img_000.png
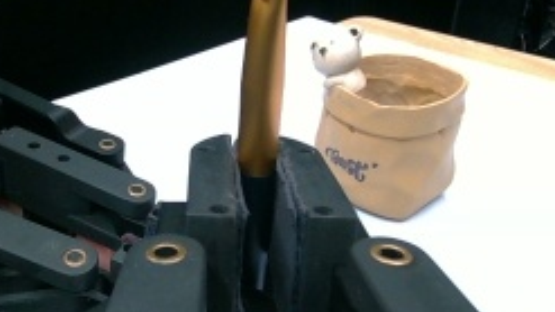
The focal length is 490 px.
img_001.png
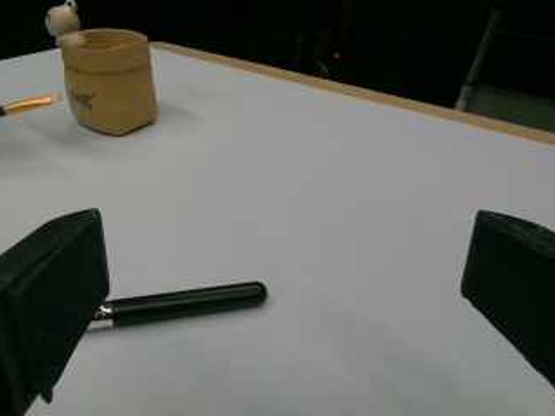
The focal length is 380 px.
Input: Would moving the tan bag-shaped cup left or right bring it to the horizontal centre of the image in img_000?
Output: left
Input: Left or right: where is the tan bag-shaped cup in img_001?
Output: left
